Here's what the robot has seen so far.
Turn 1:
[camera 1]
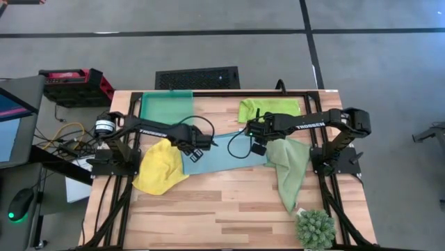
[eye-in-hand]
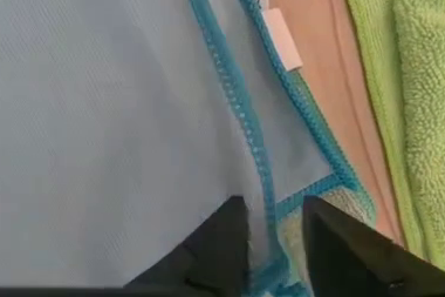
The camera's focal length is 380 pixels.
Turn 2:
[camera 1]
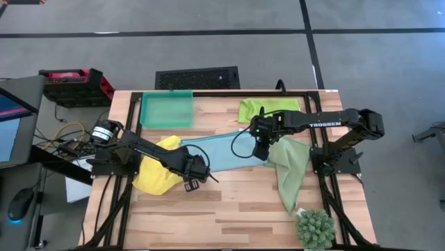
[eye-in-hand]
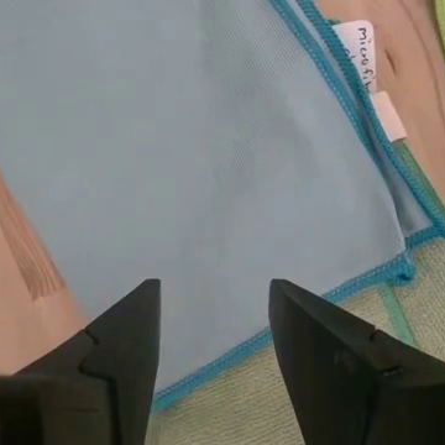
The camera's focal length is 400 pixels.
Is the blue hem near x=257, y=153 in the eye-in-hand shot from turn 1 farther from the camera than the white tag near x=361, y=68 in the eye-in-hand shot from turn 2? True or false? False.
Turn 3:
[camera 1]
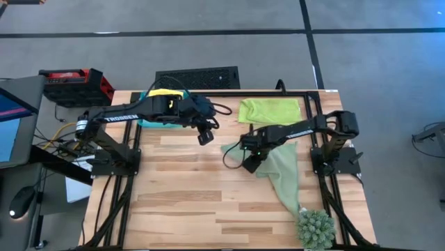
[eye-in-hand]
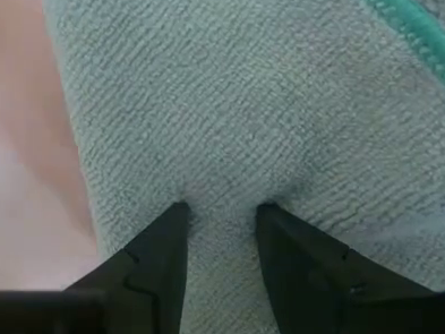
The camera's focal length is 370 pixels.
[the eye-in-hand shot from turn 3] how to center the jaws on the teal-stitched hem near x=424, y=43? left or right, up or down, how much Right 4.4 centimeters / up 5.0 centimeters.
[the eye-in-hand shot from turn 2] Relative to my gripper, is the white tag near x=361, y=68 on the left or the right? Right.
